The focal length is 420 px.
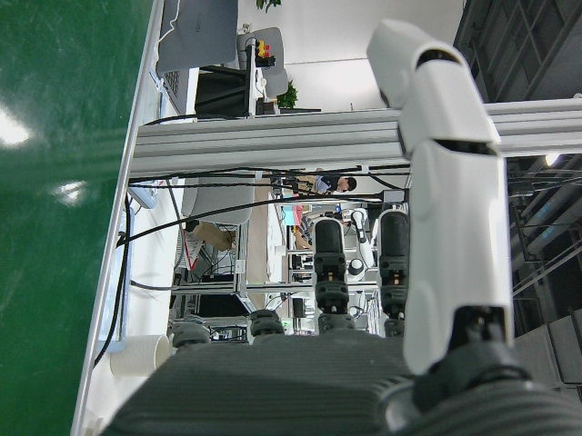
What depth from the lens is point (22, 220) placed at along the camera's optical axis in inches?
8.38

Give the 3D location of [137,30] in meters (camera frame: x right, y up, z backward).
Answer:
(-0.138, 0.171, -0.376)

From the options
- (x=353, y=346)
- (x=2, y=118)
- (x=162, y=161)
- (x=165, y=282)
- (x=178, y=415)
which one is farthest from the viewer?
(x=165, y=282)

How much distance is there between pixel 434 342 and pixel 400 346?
2.9 cm

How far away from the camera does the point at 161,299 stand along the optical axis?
1149 mm

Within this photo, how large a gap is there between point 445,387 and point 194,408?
44 mm

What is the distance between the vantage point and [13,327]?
0.672 ft

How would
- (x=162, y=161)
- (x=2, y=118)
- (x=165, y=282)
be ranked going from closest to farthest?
(x=2, y=118) → (x=162, y=161) → (x=165, y=282)

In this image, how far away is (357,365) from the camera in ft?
0.298

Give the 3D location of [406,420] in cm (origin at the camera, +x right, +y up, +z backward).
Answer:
(2.0, -3.4, -7.3)

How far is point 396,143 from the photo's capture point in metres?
0.495

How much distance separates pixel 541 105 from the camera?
0.486 m

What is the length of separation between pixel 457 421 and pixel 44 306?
233 mm

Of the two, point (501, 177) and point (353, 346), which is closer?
point (501, 177)

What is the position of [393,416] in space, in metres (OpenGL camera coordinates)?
(0.018, -0.034, -0.074)

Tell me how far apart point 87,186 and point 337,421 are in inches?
10.22

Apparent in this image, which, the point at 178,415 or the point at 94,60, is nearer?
the point at 178,415

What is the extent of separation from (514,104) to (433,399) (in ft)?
1.652

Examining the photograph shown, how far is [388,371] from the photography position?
0.087 metres

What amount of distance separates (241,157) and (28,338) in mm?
326

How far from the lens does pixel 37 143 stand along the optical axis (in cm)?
22.6

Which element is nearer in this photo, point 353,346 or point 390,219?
point 353,346

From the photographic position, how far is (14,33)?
8.10 inches
